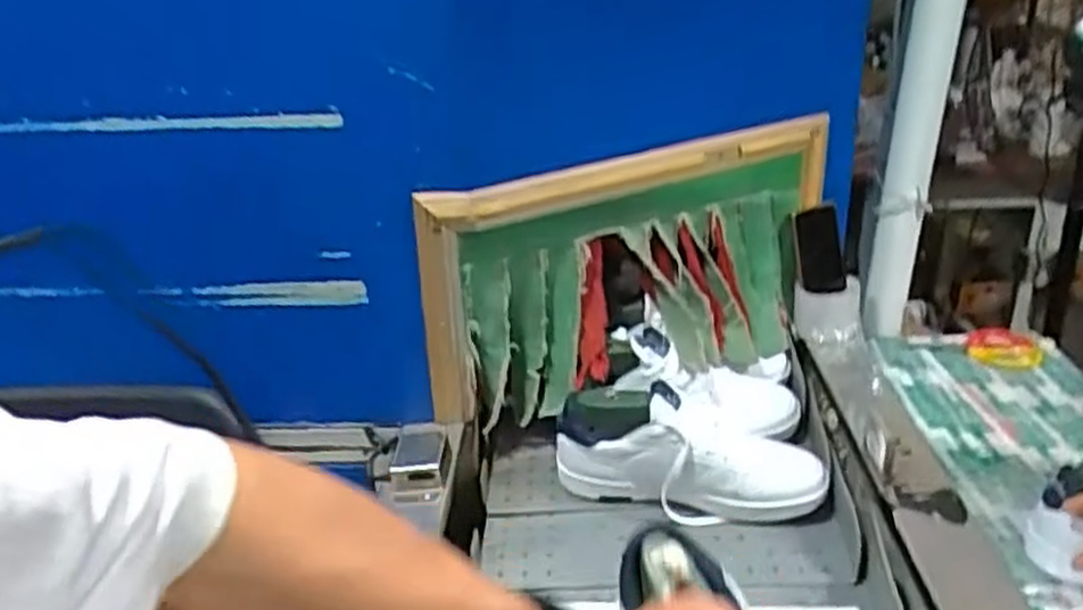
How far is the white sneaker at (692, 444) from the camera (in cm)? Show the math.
Edges: (558, 421), (828, 494)
Physical size parallel to the image plane: about 30.9 cm
Size in the image = sqrt((828 - 558)^2 + (494 - 421)^2) = 280 px
Focal length: about 880 px
Distance from the camera = focal length * physical size / size in the image = 880 * 30.9 / 280 = 97.1 cm
